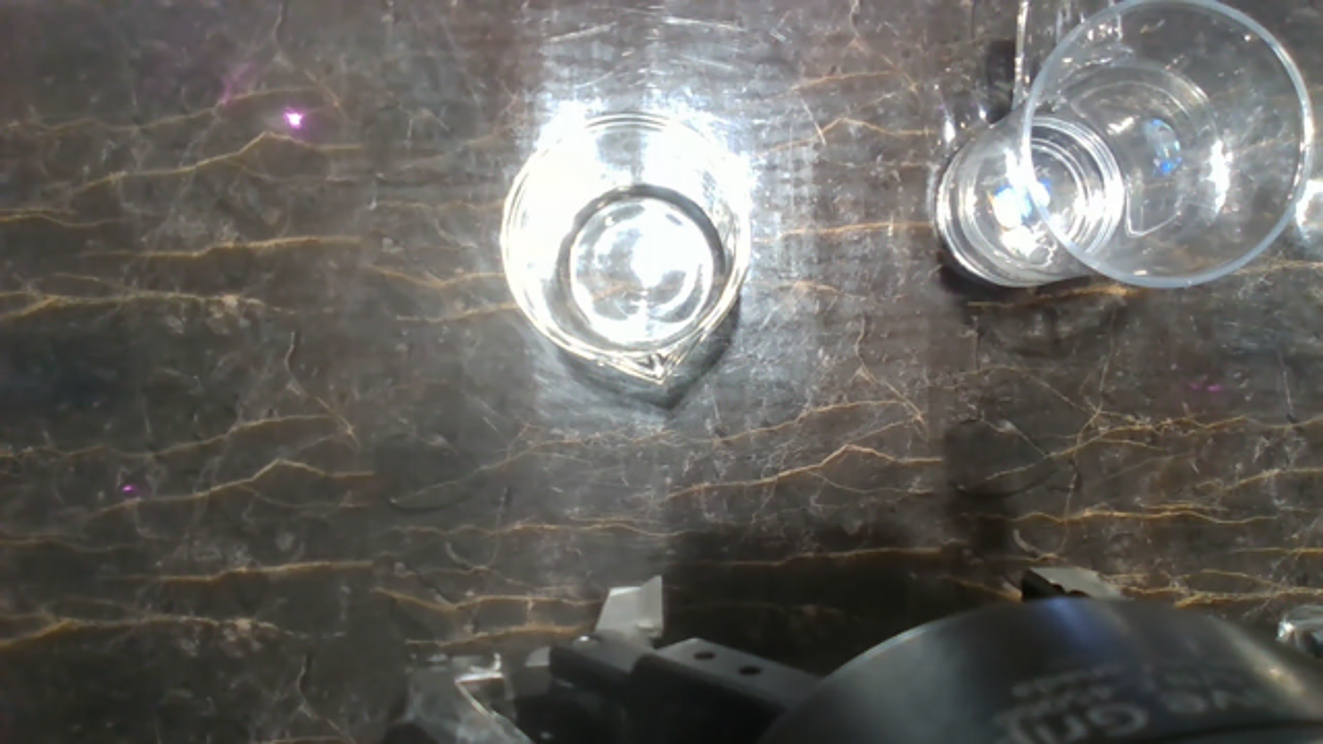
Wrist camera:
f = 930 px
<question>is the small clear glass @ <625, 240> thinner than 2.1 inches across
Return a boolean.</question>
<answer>False</answer>
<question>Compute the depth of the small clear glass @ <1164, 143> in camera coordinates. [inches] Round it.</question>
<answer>14 inches</answer>
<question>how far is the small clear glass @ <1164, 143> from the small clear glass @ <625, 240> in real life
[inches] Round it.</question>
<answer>9 inches</answer>
